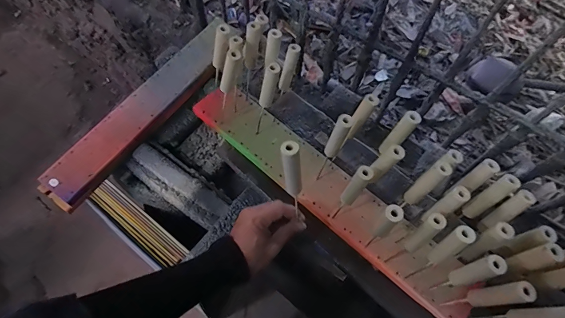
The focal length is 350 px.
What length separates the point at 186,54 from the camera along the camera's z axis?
0.825m

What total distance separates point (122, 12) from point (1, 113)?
1011 millimetres

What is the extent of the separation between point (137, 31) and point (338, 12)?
1206 mm

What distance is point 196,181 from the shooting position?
710mm

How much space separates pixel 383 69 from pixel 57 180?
1.691 m

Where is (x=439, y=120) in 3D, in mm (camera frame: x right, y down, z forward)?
(826, -204, 1872)

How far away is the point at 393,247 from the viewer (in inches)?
21.03

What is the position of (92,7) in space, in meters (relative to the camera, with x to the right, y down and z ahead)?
(-0.922, -0.731, 1.645)

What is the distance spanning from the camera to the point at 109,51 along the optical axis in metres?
1.791

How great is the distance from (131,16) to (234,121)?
3.792 ft

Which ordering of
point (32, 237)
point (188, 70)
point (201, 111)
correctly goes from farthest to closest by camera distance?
point (32, 237), point (188, 70), point (201, 111)

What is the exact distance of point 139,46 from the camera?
62.17 inches

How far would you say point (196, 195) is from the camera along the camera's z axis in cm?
70.0

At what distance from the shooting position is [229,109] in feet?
2.096

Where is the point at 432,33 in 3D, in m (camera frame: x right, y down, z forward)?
(0.969, -0.815, 2.295)

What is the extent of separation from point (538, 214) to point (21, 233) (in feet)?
6.401

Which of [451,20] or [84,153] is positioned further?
[451,20]

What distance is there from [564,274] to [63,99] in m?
2.157

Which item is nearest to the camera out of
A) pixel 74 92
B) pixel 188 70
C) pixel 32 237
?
pixel 188 70

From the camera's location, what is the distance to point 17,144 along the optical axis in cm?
177.8

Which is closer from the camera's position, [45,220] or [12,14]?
[45,220]

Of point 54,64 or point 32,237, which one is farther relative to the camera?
point 54,64

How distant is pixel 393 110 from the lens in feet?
5.985
